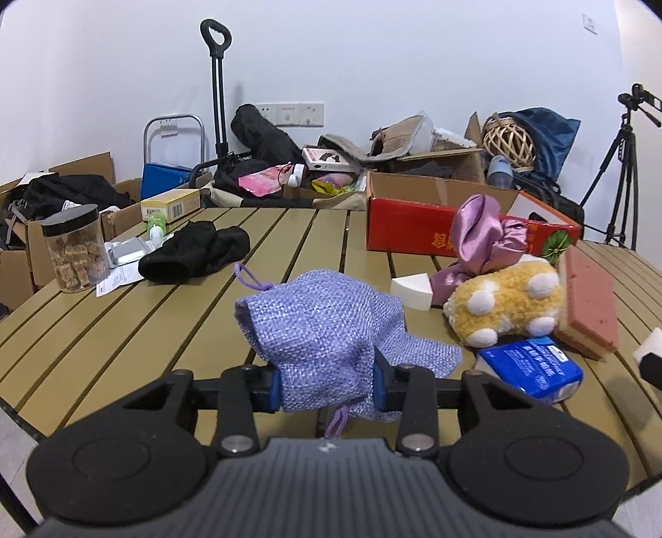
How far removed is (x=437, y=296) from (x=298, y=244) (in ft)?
0.71

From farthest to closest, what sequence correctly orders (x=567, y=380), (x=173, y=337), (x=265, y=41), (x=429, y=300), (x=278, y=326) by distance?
(x=265, y=41) → (x=429, y=300) → (x=173, y=337) → (x=567, y=380) → (x=278, y=326)

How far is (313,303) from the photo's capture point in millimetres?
124

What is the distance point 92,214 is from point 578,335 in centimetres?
53.6

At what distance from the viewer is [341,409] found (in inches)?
5.02

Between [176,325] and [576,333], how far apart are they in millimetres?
360

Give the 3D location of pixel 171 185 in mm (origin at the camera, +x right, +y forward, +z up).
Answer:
(-595, 1027, 346)

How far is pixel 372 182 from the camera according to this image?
1.925 feet

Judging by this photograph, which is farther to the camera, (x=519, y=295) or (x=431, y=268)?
(x=431, y=268)

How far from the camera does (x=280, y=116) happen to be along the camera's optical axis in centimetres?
103.1

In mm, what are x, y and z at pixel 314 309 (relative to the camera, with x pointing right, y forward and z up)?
(-6, 122, -13)

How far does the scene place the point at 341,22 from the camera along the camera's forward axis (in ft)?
2.76

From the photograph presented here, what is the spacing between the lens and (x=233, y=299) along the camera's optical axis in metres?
0.30

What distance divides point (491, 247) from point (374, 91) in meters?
0.97

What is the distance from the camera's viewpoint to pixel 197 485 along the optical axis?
0.04 m

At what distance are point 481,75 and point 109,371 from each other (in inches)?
51.58

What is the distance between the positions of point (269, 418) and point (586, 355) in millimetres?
284

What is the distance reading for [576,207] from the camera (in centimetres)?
70.3

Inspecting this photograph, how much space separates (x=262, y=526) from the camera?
1.45 inches

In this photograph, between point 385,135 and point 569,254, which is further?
point 385,135

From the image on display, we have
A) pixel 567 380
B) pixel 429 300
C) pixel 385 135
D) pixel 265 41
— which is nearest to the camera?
pixel 567 380

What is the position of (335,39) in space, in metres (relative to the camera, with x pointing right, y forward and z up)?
(0.024, 0.880, 0.859)

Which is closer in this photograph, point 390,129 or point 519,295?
point 519,295
